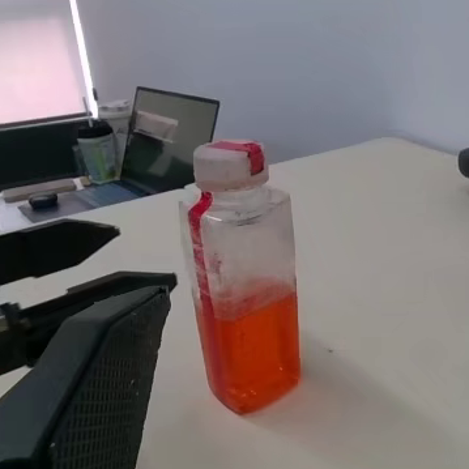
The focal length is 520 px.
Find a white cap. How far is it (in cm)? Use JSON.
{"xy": [226, 165], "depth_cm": 27.8}
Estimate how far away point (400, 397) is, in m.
0.32
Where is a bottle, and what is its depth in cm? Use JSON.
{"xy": [238, 239], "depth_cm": 27.7}
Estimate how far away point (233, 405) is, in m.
0.32
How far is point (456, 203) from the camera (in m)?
0.61
